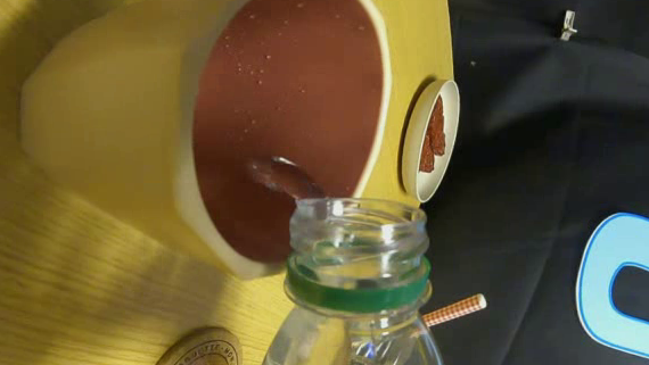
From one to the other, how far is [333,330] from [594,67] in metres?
1.043

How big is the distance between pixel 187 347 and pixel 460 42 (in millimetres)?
1007

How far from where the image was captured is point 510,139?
73.9cm

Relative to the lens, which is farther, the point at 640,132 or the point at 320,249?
the point at 640,132

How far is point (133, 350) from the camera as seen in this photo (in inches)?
6.19

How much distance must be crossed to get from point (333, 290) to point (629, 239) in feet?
2.356

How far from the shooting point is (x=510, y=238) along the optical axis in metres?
0.609

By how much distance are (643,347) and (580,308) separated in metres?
0.161

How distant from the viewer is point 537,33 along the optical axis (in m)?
0.807

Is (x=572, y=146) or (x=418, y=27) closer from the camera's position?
(x=418, y=27)

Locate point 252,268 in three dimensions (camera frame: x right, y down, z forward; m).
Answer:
(-0.016, 0.020, 0.076)

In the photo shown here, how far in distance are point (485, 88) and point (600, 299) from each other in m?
0.614

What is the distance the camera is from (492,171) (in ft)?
2.312

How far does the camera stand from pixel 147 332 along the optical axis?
16.6cm

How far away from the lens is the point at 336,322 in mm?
81

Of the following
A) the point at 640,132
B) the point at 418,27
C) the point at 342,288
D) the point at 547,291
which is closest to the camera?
the point at 342,288

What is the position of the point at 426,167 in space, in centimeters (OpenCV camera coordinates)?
(15.0, -2.9, 54.5)

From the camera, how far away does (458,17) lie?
0.882 m

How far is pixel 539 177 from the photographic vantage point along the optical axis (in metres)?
0.662

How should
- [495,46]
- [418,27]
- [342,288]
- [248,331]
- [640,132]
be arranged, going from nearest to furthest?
[342,288] → [248,331] → [418,27] → [640,132] → [495,46]

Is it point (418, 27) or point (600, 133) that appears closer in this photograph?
point (418, 27)

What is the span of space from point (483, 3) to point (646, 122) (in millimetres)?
534

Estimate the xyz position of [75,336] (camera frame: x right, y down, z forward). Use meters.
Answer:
(-0.113, 0.069, 0.125)
